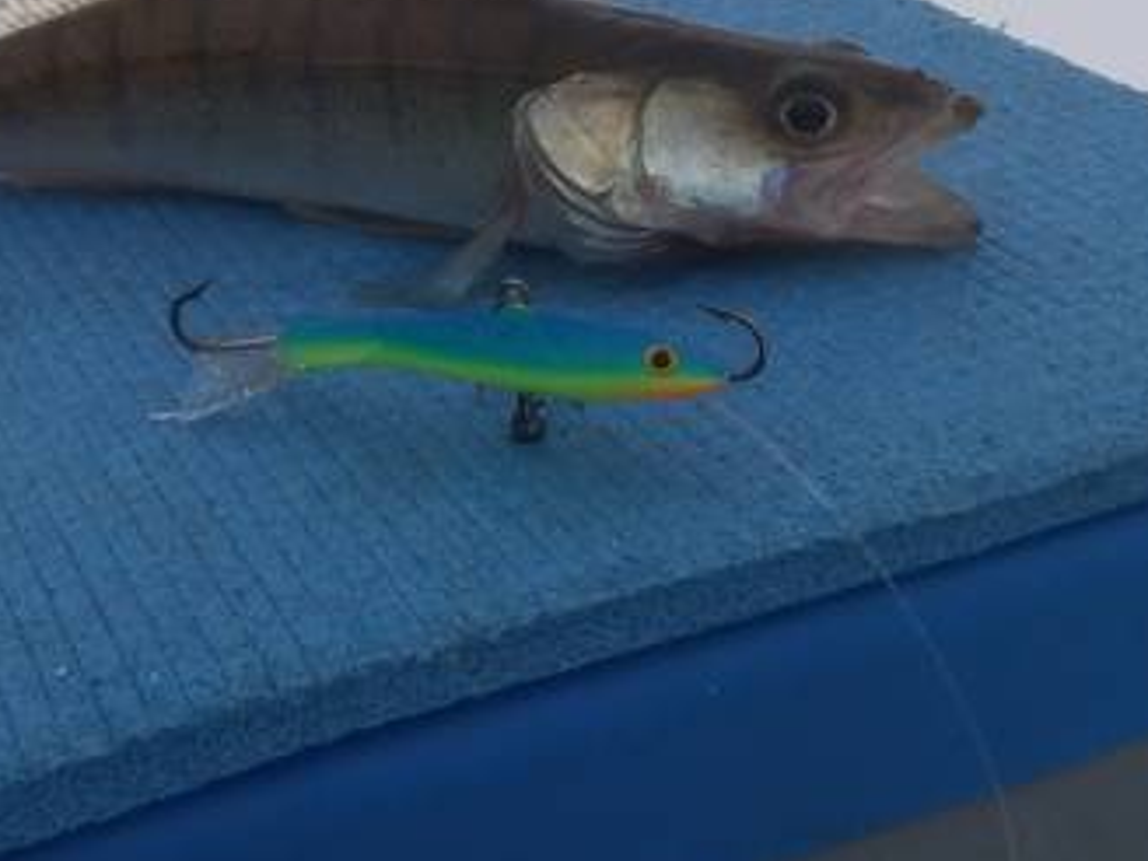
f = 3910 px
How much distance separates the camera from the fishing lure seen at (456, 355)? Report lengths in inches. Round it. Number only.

22

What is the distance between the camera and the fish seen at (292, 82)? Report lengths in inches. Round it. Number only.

26

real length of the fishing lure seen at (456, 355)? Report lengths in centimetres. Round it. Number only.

8

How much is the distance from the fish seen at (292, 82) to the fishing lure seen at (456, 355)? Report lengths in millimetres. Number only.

101

